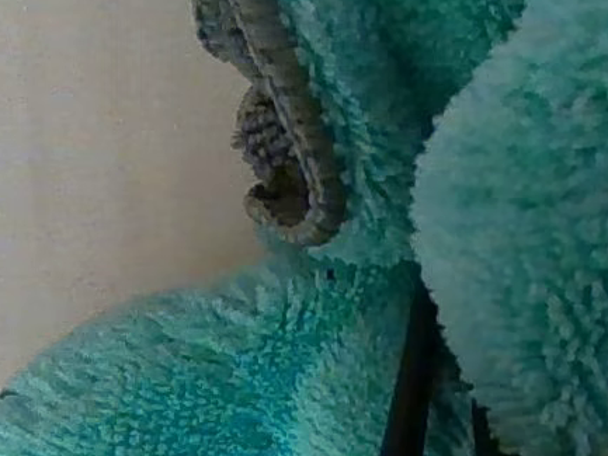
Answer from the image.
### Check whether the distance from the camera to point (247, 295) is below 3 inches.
nope

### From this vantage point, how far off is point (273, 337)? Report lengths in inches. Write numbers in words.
five inches

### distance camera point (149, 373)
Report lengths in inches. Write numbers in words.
five inches

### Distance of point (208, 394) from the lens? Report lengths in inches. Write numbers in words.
five inches

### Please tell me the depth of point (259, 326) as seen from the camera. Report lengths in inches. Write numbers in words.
five inches

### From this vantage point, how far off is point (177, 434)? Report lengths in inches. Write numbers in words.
five inches

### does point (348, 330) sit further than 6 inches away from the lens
nope

